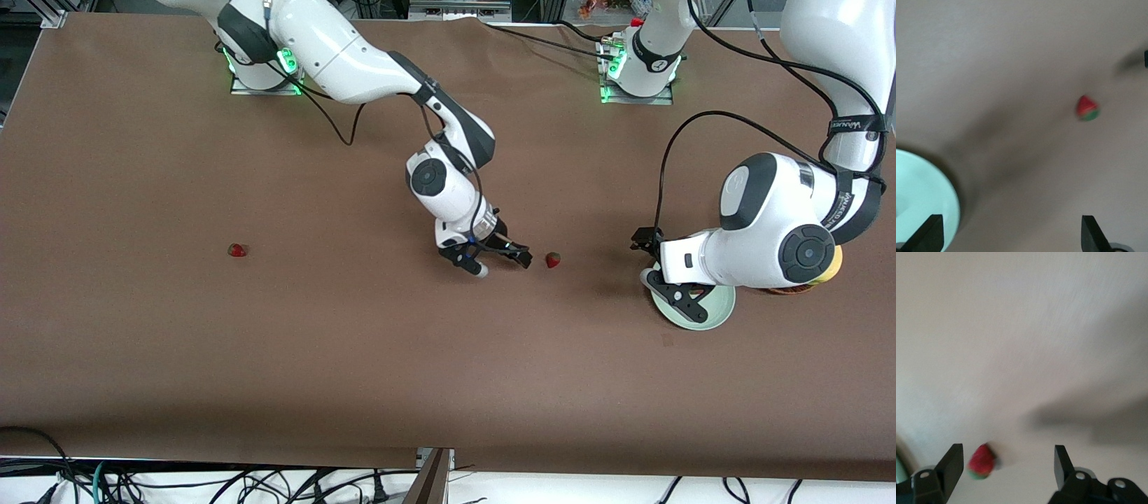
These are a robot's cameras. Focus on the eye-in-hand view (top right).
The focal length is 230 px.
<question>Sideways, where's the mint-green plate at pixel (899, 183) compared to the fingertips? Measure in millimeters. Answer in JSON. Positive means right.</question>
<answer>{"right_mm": -164}</answer>
